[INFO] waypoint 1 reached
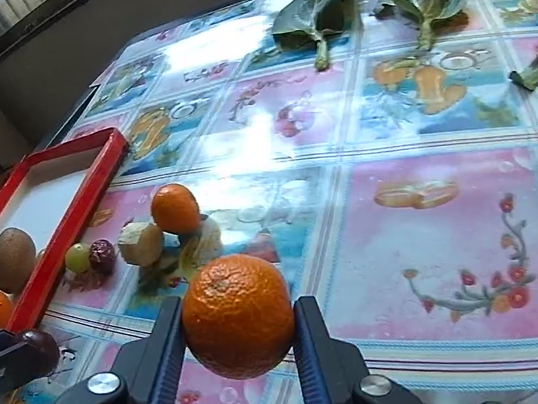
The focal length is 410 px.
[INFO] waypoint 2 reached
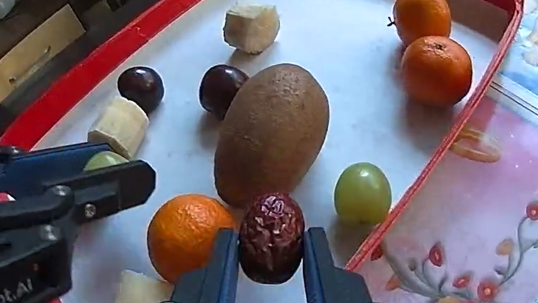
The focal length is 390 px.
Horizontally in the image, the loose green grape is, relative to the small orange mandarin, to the right.
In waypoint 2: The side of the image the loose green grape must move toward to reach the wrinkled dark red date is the left.
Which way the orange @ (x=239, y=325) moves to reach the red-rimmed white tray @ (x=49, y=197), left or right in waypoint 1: left.
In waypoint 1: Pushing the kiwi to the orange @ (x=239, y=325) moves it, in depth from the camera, closer
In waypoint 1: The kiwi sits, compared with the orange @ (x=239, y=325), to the left in the photo.
